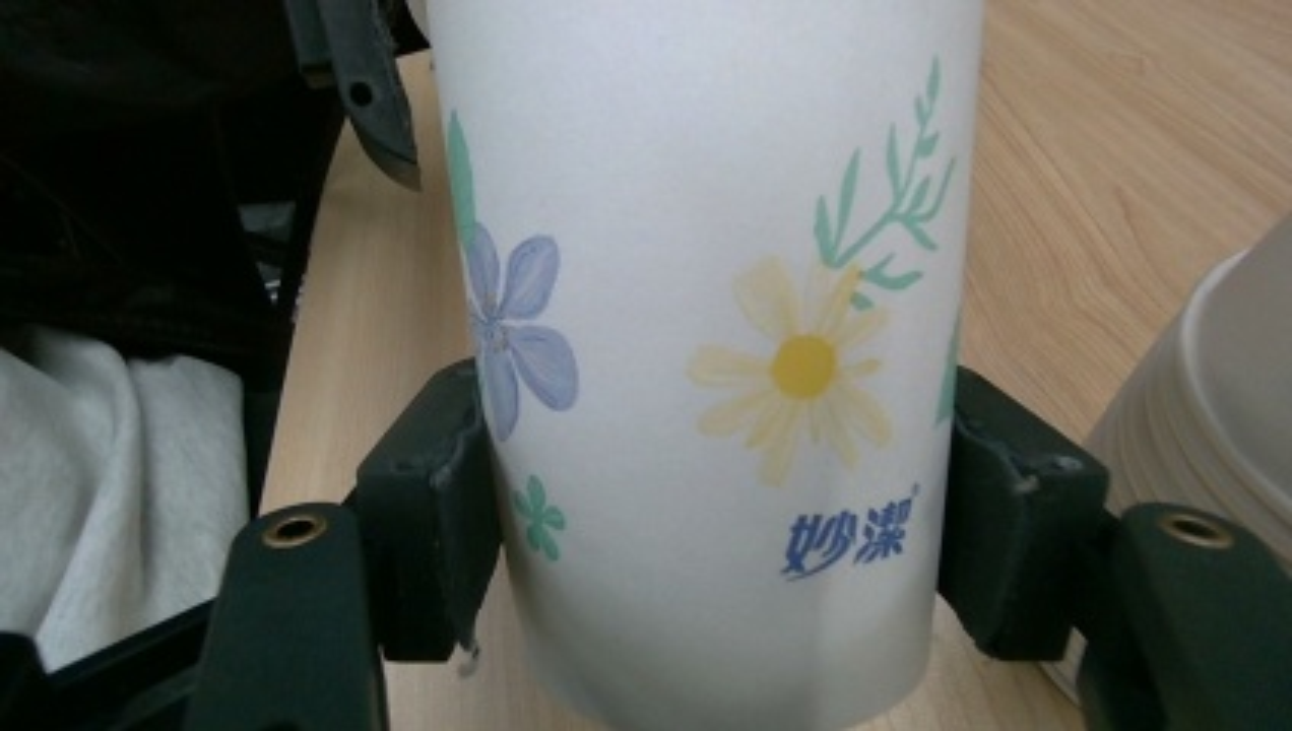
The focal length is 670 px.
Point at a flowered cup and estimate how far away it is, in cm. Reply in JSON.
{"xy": [711, 147], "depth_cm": 5.5}
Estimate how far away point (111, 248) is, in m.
0.331
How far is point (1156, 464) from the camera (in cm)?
11.1
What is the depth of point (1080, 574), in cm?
6.7
